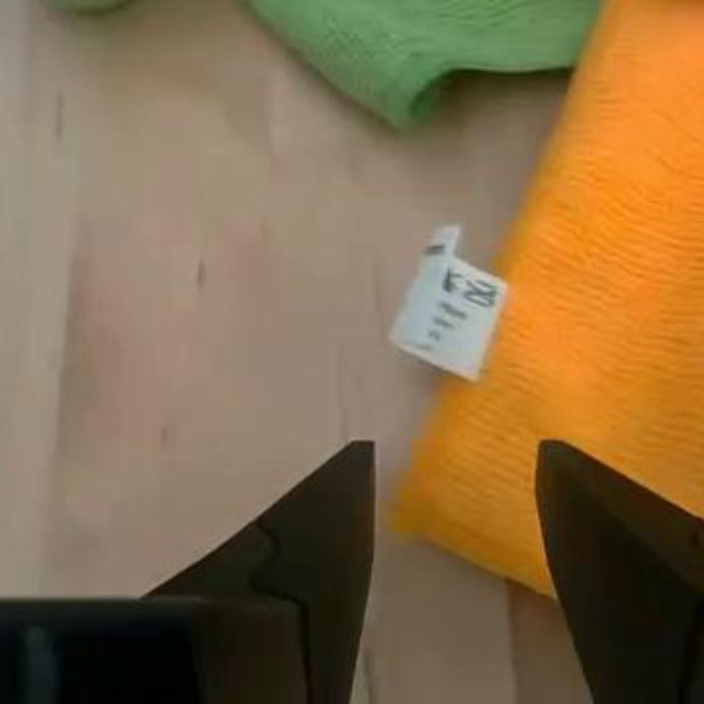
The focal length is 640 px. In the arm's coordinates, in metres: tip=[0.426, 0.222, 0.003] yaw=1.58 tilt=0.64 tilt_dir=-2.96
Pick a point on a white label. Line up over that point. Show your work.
White label: pixel (450, 311)
Going straight down, the gripper lands at: (471, 468)
Error right in the image ≈ -0.003 m
Error up in the image ≈ 0.029 m
Image right, in the arm's axes = (cos(yaw), sin(yaw)) = (cos(1.58), sin(1.58)) = (-0.009, 1.000)
Image up, in the arm's axes = (-sin(yaw), cos(yaw)) = (-1.000, -0.009)
Move = error right · image right + error up · image up = -0.003 · (-0.009, 1.000) + 0.029 · (-1.000, -0.009) = (-0.029, -0.003) m
Target = tip + move = (0.426, 0.222) + (-0.029, -0.003) = (0.397, 0.219) m
Length of the move = √((-0.029)² + (-0.003)²) = 0.029 m
Lined up before the move (within 0.02 m)? 0.029 ≥ 0.02, so no
